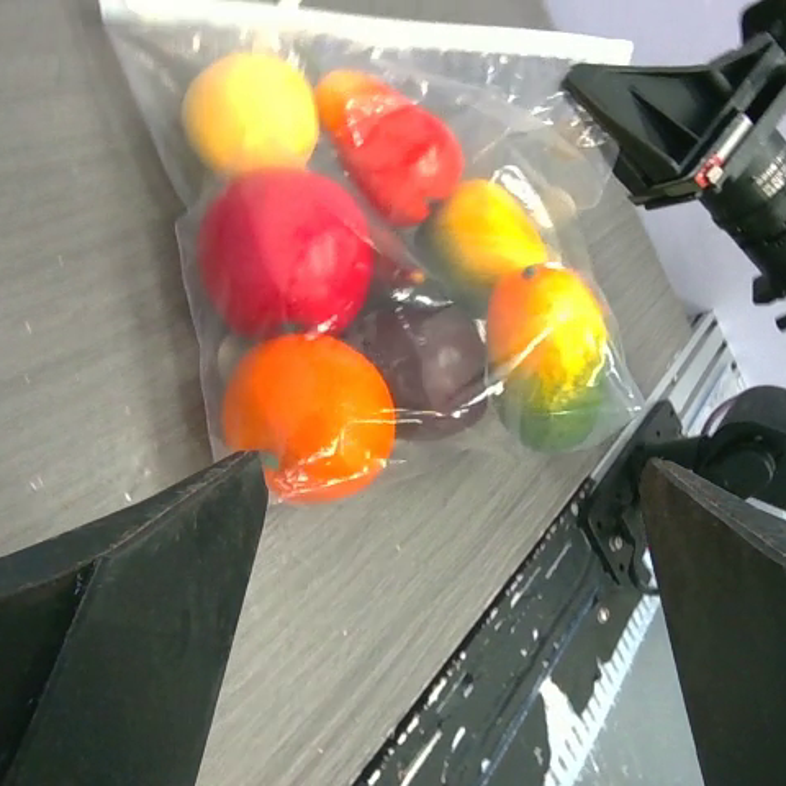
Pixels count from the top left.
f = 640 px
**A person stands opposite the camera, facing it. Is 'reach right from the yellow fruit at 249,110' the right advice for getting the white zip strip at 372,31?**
no

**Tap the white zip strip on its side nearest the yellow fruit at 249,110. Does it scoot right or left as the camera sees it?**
right

